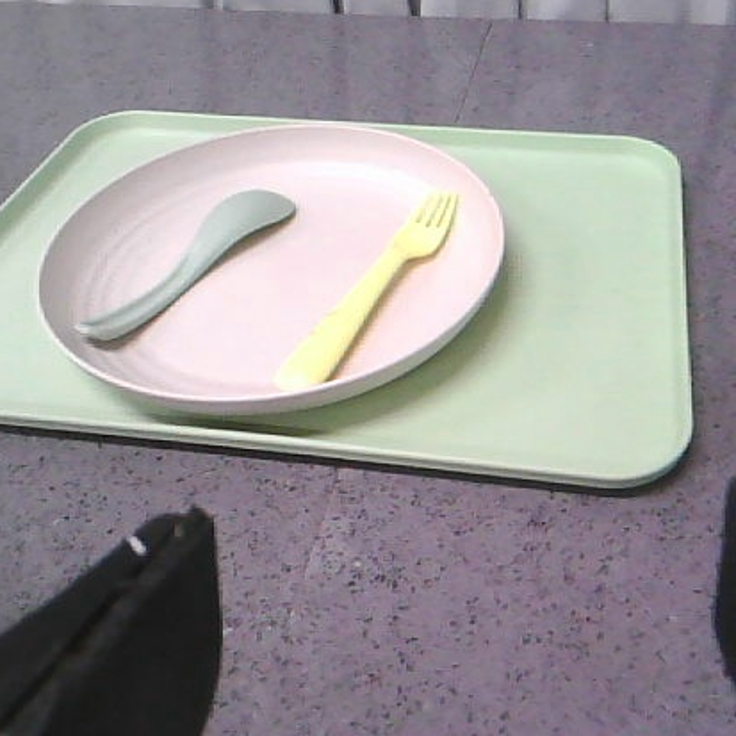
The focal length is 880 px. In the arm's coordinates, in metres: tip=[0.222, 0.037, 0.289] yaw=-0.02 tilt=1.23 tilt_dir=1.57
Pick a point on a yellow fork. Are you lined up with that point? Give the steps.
Yellow fork: at (318, 355)
Where the gripper would land if lowered vertically: below the image
Offset right in the image ≈ -0.075 m
Offset up in the image ≈ 0.233 m
Image right, in the arm's axes = (cos(yaw), sin(yaw)) = (cos(-0.02), sin(-0.02)) = (1.000, -0.020)
Image up, in the arm's axes = (-sin(yaw), cos(yaw)) = (0.020, 1.000)
Move = offset right × image right + offset up × image up = -0.075 × (1.000, -0.020) + 0.233 × (0.020, 1.000) = (-0.070, 0.235) m
New position = tip + move = (0.222, 0.037) + (-0.070, 0.235) = (0.152, 0.272) m
Distance to move = √((-0.070)² + 0.235²) = 0.245 m
Lined up (within 0.02 m)? 0.245 ≥ 0.02, so no
